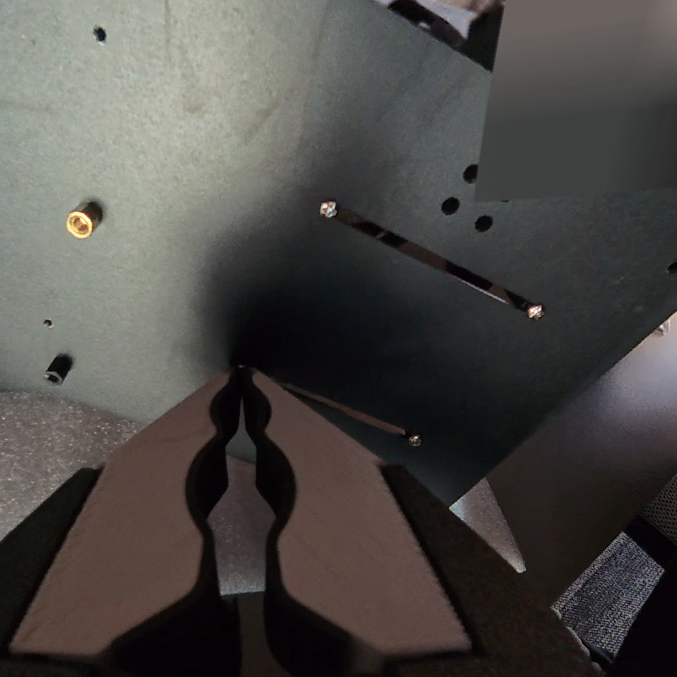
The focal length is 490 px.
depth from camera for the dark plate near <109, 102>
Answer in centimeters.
9.9 cm from the camera.
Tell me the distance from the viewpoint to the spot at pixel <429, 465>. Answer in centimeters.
16.6 cm or so.
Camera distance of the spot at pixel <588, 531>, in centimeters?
Looks like 24.6 cm.
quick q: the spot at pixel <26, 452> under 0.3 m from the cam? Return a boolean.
True
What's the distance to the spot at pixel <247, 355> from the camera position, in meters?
Maybe 0.141 m.
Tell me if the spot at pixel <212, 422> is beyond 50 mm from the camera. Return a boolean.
True
